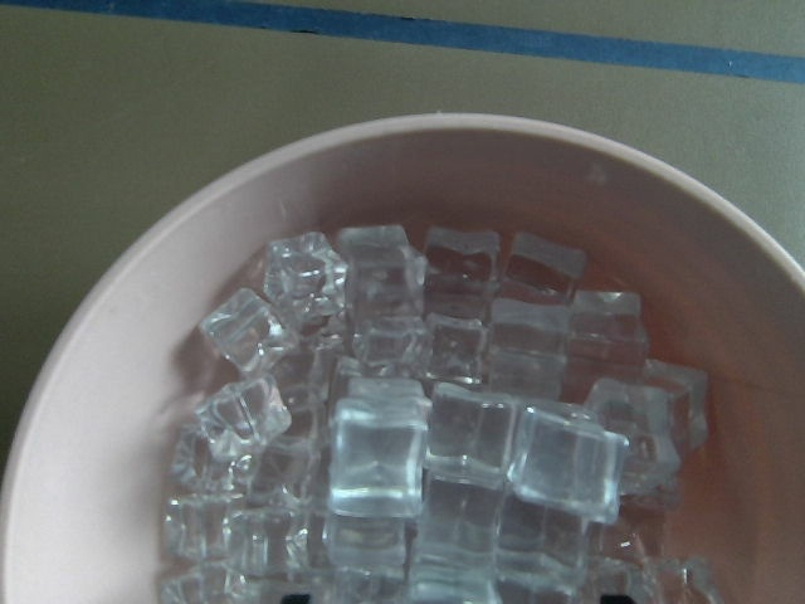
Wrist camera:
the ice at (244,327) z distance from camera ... 17 centimetres.
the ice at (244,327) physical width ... 2 centimetres.
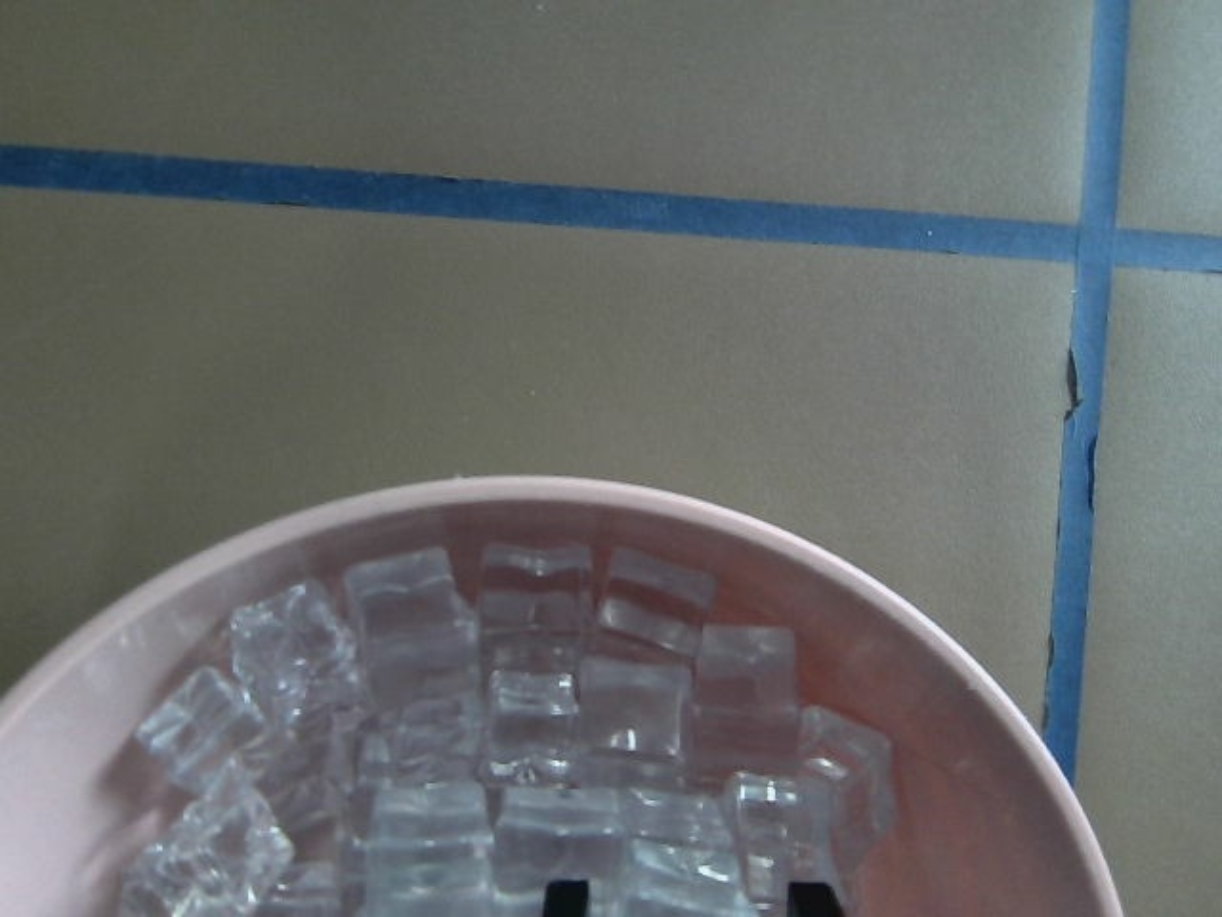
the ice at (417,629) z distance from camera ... 18 centimetres.
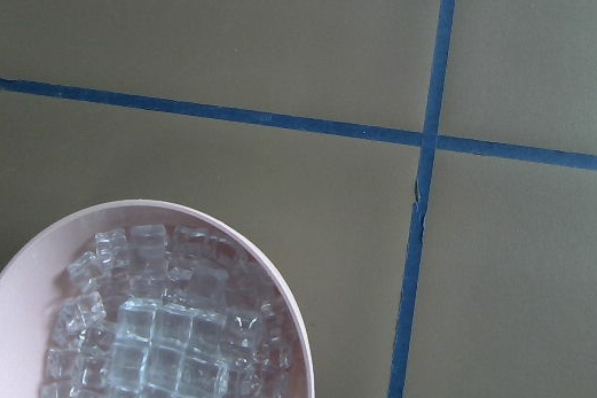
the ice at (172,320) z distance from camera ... 33 centimetres.
